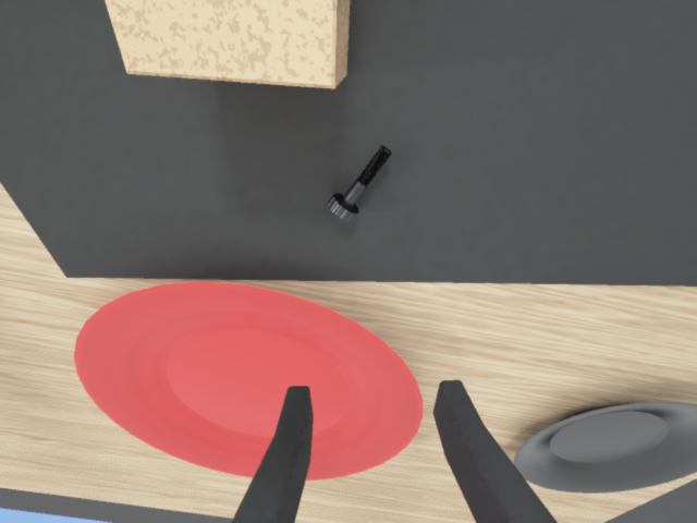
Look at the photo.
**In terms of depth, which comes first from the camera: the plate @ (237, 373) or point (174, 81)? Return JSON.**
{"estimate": "point (174, 81)"}

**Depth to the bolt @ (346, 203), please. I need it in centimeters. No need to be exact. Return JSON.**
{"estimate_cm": 14}

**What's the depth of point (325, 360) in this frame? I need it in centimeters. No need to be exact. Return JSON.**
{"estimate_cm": 21}

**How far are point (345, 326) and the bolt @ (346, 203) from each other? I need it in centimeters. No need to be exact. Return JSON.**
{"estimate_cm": 7}

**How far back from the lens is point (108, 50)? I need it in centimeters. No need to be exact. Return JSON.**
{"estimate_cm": 12}

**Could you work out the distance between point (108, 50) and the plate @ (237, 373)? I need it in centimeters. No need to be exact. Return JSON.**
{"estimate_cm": 20}

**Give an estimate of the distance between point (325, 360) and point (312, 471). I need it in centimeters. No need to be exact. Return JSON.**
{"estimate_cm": 15}

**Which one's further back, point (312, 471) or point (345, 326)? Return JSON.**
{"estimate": "point (312, 471)"}

